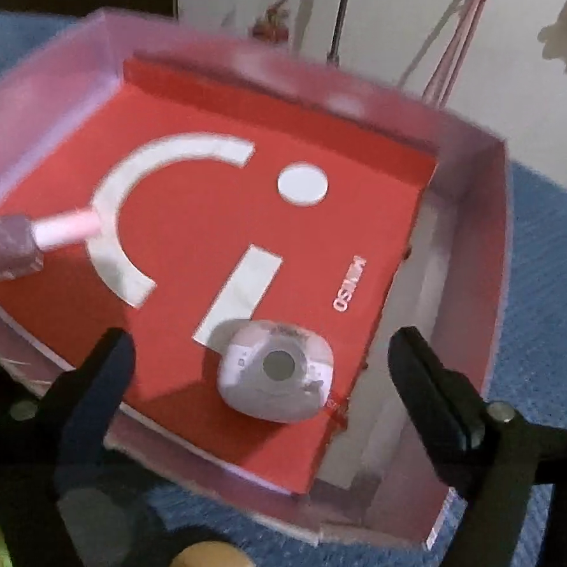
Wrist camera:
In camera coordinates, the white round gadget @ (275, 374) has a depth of 6.3 in.
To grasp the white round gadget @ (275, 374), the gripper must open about 1.9 in.
